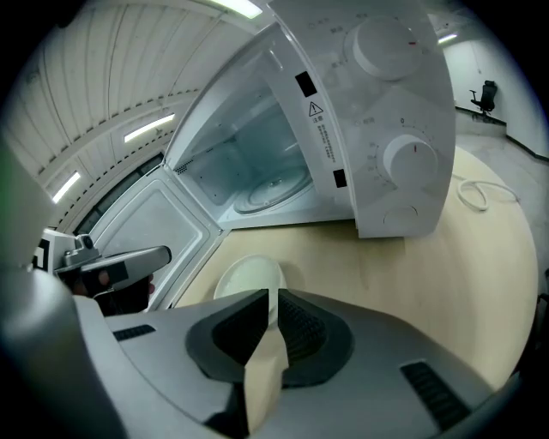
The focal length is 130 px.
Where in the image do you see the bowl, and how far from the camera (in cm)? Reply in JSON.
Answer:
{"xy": [250, 279], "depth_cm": 15.5}

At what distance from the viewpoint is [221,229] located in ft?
1.197

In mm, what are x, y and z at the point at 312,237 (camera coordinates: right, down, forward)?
(69, 18, 210)

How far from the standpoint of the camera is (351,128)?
0.073m

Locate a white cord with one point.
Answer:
(473, 193)

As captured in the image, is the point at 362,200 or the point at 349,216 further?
the point at 349,216

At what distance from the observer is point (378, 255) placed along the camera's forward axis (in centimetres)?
13.2

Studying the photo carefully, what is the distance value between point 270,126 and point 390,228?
0.407m

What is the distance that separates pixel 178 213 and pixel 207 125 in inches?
8.69

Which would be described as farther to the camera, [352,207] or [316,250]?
[316,250]

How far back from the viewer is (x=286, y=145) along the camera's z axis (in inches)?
14.52

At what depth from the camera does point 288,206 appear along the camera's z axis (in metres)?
0.224

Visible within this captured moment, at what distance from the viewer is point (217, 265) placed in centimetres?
29.1

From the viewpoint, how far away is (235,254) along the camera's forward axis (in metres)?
0.288

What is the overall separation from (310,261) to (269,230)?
12.9cm

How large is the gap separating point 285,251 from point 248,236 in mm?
126

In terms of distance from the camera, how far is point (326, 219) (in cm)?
19.1

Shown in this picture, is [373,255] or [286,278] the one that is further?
[286,278]

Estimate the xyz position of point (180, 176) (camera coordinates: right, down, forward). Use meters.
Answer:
(-0.220, -0.122, 0.266)
